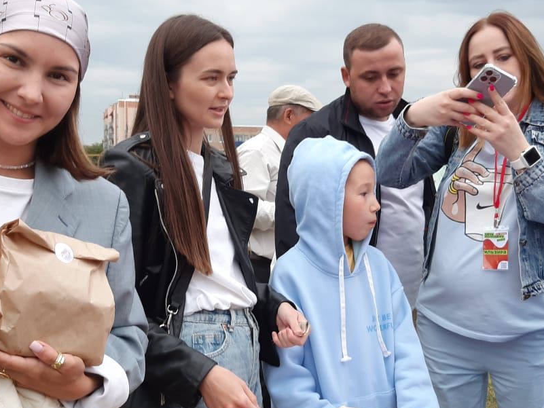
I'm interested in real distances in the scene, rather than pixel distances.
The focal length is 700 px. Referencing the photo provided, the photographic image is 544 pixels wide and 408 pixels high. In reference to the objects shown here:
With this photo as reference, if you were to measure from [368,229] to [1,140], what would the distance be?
1.46m

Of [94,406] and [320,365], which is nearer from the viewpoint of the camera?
[94,406]

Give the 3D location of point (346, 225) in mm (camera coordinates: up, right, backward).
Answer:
(-81, 275, -2621)

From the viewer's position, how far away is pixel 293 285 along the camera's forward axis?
255cm

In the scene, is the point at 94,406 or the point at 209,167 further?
the point at 209,167

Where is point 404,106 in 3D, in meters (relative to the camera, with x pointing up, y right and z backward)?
(0.54, 0.73, -3.91)

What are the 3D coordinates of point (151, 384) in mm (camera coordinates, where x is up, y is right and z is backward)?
(-521, -349, -2008)

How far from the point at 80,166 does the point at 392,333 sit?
1.39m

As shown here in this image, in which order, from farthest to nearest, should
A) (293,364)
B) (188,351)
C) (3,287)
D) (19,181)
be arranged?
(293,364), (188,351), (19,181), (3,287)

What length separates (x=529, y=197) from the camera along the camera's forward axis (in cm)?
252

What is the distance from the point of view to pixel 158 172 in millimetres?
2179

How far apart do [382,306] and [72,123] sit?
4.65ft

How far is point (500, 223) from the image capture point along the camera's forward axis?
2695mm

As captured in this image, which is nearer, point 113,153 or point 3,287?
point 3,287

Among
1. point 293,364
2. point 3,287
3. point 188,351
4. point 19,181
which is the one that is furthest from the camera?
point 293,364

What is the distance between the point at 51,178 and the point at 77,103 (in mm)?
198

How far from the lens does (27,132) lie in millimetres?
1478

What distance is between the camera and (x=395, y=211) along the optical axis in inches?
137

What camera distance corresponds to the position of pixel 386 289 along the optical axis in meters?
2.62

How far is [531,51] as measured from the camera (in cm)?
275

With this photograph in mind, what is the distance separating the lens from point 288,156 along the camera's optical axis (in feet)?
11.7

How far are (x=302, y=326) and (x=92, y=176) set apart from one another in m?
0.98

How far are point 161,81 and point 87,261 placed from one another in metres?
1.15
